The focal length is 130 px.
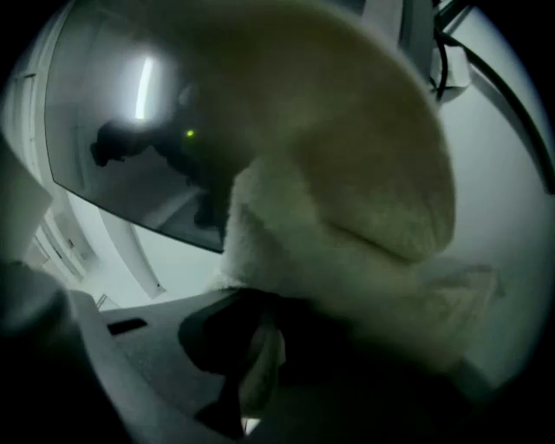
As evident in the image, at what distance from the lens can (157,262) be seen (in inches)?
30.27

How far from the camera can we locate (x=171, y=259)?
0.72 m

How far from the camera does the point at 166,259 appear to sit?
2.397 ft

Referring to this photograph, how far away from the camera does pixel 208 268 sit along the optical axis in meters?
0.71

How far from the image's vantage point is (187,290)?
0.93 m

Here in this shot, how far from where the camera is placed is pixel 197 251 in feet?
2.12

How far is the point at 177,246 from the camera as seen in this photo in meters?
0.65

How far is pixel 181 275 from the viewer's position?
0.80 metres
